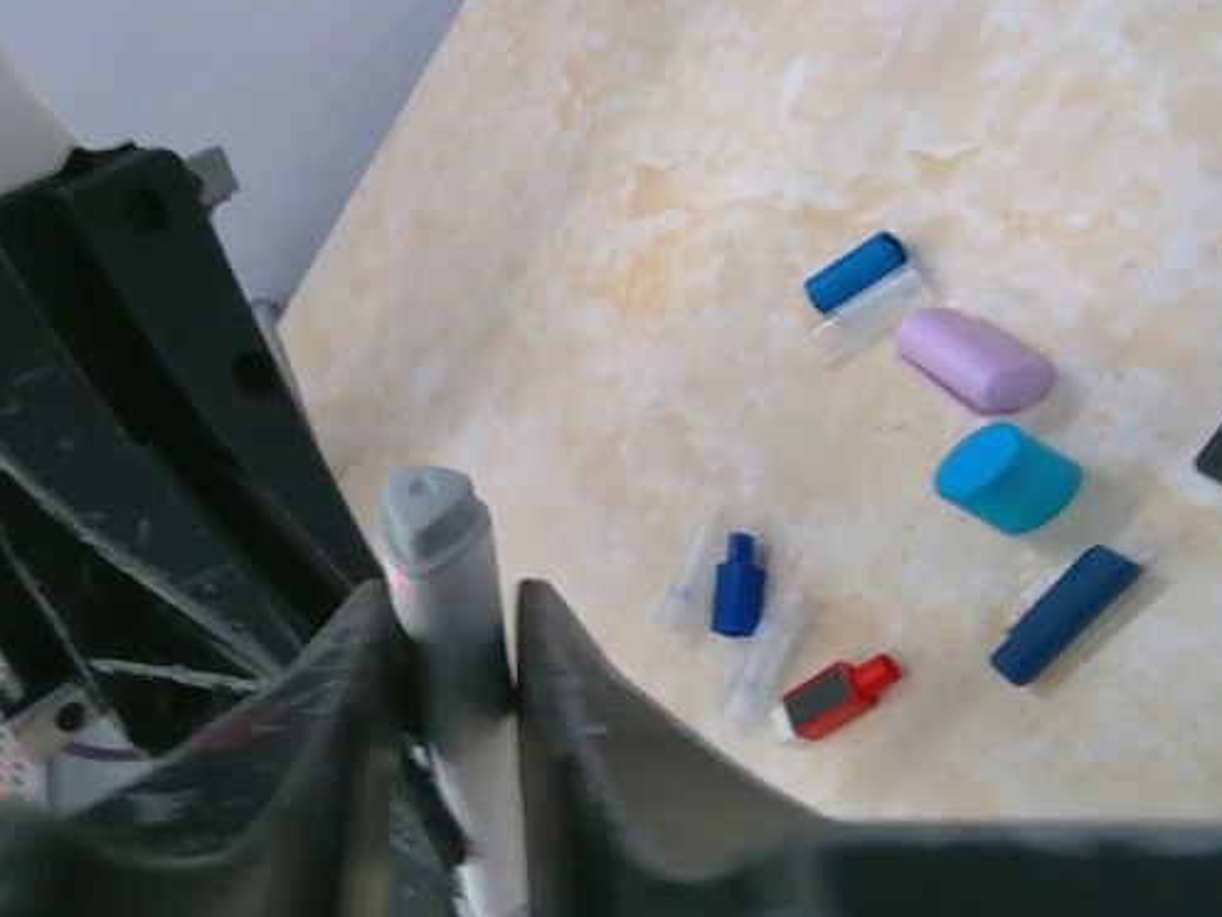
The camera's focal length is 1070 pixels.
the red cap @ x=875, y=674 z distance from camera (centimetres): 29.7
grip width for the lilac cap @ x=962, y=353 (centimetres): 2.2
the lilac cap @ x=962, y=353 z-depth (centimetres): 29.5
